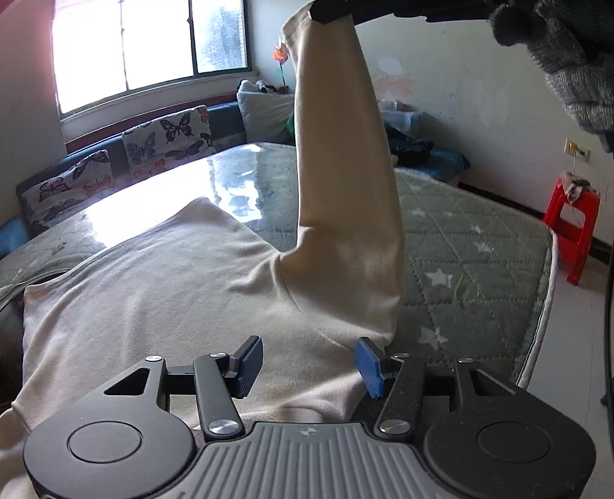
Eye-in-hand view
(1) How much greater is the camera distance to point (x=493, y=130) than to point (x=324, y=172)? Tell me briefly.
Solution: It's 1.37 m farther away.
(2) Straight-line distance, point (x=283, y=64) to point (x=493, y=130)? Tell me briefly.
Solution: Straight line: 1.89 m.
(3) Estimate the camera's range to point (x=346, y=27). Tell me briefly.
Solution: Roughly 0.15 m from the viewpoint.
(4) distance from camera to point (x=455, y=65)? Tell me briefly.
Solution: It's about 1.53 m away.
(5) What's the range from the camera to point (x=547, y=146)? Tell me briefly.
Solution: 1.31 m, roughly.
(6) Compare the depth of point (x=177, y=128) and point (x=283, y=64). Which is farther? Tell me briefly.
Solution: Probably point (x=283, y=64).
